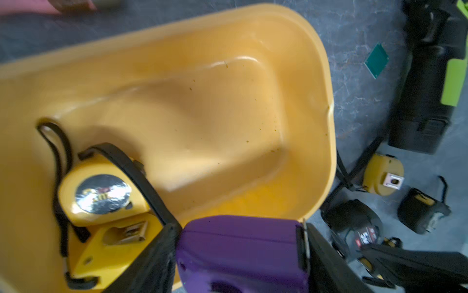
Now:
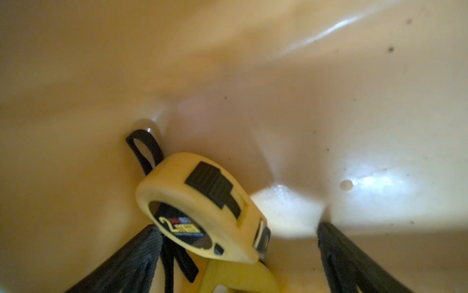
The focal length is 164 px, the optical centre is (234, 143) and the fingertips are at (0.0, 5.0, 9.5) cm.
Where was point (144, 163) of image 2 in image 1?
[51, 145]
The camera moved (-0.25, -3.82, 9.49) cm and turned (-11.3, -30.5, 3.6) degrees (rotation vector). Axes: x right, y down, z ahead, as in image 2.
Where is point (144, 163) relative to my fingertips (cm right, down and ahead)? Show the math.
Same point in image 1: (51, 145)
Lens distortion: small
Corrected for the turn = (51, 145) rotated by (11.3, 30.5, -3.6) degrees = (181, 122)
Shift in y = 122 - 163 = -41 px
Pixels from centre = 122 - 143 = -21 px
Depth = (focal length * move down - pixels from centre * move ahead) / shift = (164 * (-3.82) - (-21) * 9.49) / (-41) = (-626.48 - (-199.29)) / (-41) = -427.19 / (-41) = 10.4 cm
Right of the camera = (x - centre x) * depth / focal length = (144 - 234) * 10.4 / 164 = -5.7 cm
Down from the camera = (y - centre y) * depth / focal length = (163 - 143) * 10.4 / 164 = 1.3 cm
Offset = (right, down, depth) - fingertips = (-5.7, 1.3, 10.4) - (0.0, 5.0, 9.5) = (-5.7, -3.7, 0.9) cm
Between the fingers? no
